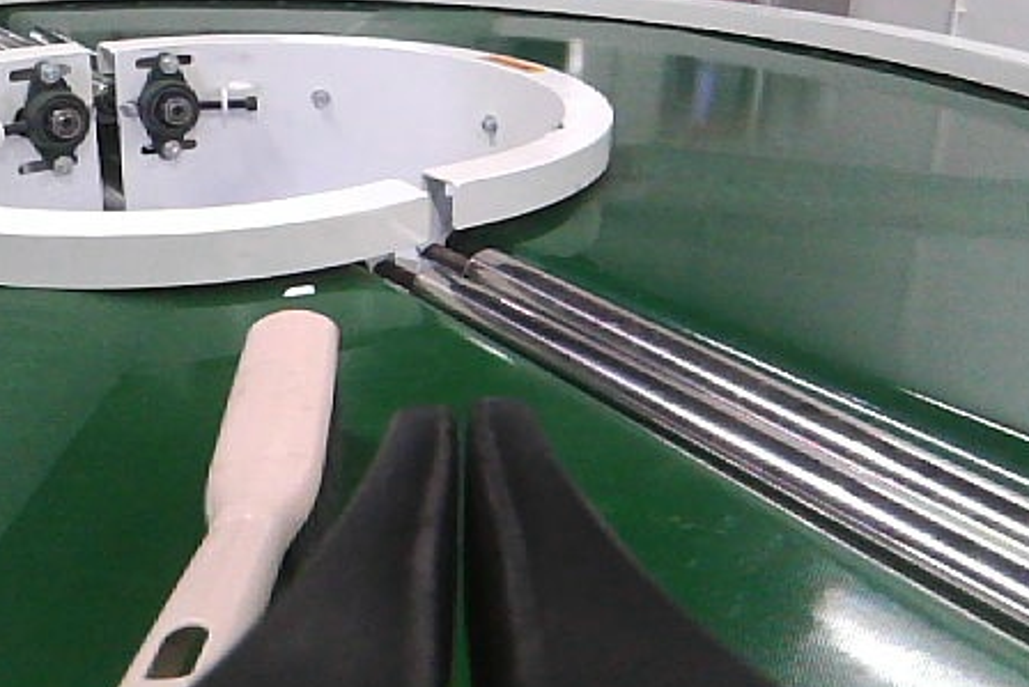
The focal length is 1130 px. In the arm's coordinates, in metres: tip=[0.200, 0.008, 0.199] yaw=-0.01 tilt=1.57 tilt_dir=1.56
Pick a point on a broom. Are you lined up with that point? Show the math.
Broom: at (258, 483)
Where the gripper would land, going straight down: below the image
Error right in the image ≈ -0.053 m
Error up in the image ≈ 0.197 m
Image right, in the arm's axes = (cos(yaw), sin(yaw)) = (cos(-0.01), sin(-0.01)) = (1.000, -0.010)
Image up, in the arm's axes = (-sin(yaw), cos(yaw)) = (0.010, 1.000)
Move = error right · image right + error up · image up = -0.053 · (1.000, -0.010) + 0.197 · (0.010, 1.000) = (-0.051, 0.198) m
Target = tip + move = (0.200, 0.008) + (-0.051, 0.198) = (0.149, 0.206) m
Length of the move = √((-0.051)² + 0.198²) = 0.204 m
Lined up (within 0.02 m)? 0.204 ≥ 0.02, so no
